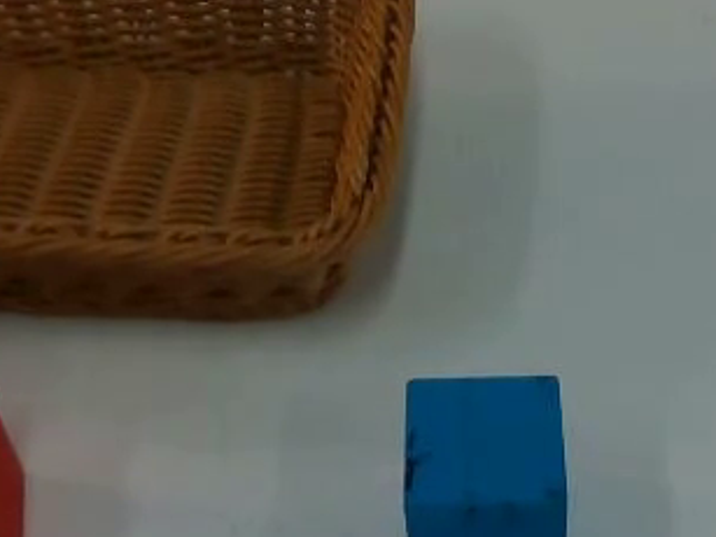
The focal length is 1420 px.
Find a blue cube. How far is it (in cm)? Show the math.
Location: (483, 484)
Endpoints: (404, 484), (567, 484)
Size in the image = 567 - 404 = 163 px
Actual size ≈ 4.9 cm
Depth = focal length · actual size / size in the image = 1420 · 4.9 / 163 = 42.7 cm
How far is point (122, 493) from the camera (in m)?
0.49
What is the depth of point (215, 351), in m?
0.53
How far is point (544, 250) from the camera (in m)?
0.56
